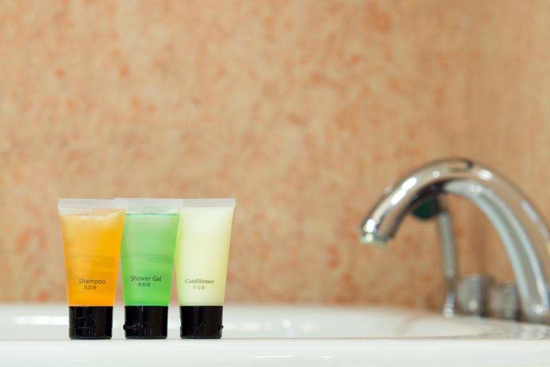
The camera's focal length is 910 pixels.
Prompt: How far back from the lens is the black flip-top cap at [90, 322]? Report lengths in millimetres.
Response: 604 millimetres

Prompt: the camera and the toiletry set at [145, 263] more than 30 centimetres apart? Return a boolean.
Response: true

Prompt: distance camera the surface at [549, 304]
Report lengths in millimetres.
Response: 877 millimetres

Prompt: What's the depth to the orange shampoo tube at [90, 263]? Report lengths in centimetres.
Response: 60.5 centimetres

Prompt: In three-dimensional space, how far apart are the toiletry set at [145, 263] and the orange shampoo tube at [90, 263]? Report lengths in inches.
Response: 1.4 inches

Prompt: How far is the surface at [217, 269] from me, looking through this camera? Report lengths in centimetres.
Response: 62.6 centimetres

